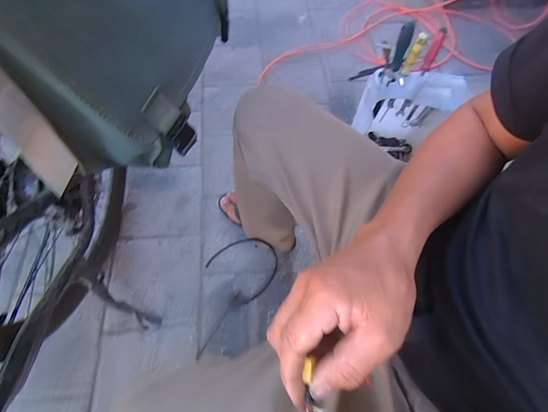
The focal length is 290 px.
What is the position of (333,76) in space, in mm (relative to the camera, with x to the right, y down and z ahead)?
(262, -572, 1280)

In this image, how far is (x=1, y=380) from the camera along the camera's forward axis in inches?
18.83

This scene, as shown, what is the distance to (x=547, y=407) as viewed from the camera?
0.672 ft

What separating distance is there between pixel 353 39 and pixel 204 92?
0.89 m

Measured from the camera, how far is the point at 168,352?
726 mm

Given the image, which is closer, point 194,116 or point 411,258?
point 411,258

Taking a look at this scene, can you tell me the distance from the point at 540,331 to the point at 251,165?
0.39 meters

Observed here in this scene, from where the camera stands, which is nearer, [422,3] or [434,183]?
[434,183]

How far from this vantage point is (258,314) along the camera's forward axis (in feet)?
2.50

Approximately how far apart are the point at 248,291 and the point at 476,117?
0.64 metres

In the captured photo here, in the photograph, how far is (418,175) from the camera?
30.8 centimetres

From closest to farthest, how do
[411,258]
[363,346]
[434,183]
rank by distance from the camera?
1. [363,346]
2. [411,258]
3. [434,183]

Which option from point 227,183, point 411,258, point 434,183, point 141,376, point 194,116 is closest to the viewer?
point 411,258

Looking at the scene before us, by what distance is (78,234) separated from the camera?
22.09 inches

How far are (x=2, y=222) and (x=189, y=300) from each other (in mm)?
464

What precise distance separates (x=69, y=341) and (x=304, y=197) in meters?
0.74

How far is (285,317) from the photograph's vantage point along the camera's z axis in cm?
22.7

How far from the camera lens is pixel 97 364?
2.340 ft

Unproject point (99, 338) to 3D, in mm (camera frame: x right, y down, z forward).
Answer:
(-441, 335, 735)

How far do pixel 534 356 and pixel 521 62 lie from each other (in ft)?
0.84

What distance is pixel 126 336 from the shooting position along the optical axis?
2.416ft

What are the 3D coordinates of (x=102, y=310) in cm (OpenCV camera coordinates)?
(-44.7, 27.3, 75.7)

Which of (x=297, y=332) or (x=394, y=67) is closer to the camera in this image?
(x=297, y=332)
